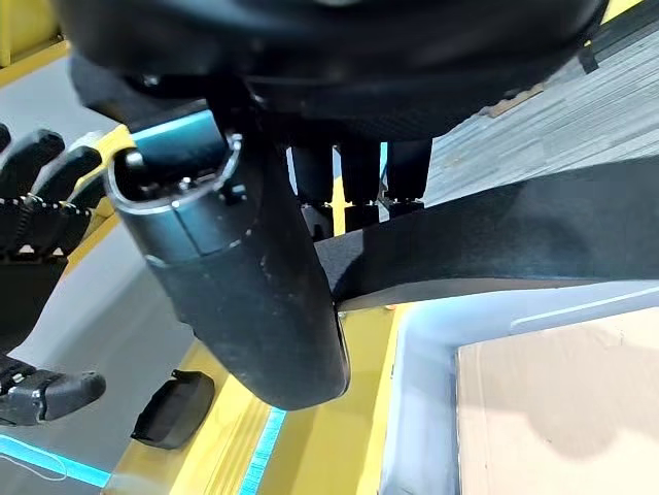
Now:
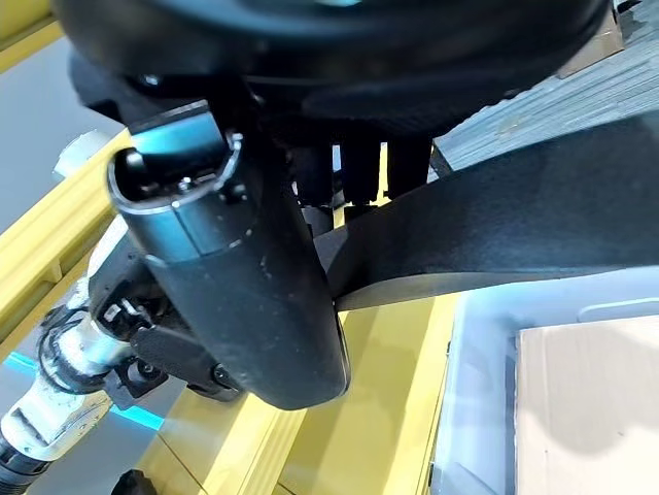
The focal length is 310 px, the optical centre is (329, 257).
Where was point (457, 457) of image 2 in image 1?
[401, 480]
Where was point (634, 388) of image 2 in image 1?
[557, 394]
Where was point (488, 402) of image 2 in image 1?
[431, 421]
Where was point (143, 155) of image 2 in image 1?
on the gripper
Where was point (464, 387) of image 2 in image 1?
[408, 407]
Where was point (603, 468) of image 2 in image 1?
[536, 477]
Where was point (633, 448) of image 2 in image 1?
[561, 453]
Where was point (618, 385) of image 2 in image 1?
[543, 392]
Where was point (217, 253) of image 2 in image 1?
on the gripper
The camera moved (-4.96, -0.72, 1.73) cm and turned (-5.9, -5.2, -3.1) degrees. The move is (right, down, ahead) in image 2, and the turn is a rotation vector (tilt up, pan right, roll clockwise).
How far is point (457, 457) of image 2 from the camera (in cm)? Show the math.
In image 1: (401, 480)
Lens distortion: small
Without the rotation = (401, 480) rotated by (5.9, 5.2, 3.1) degrees = (415, 443)
Disparity in x = 415 - 457 = -42 px
Pixels from centre = 415 - 329 = 86 px
Depth = (focal length * move right - pixels from centre * move ahead) / disparity = (310 * (-4.96) - 86 * 1.73) / (-42) = (-1537.6 - 148.78) / (-42) = -1686.38 / (-42) = 40.2 cm
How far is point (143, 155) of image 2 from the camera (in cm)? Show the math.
In image 1: it moves with the camera, so can't triangulate
Depth by eye ~ 6.3 cm
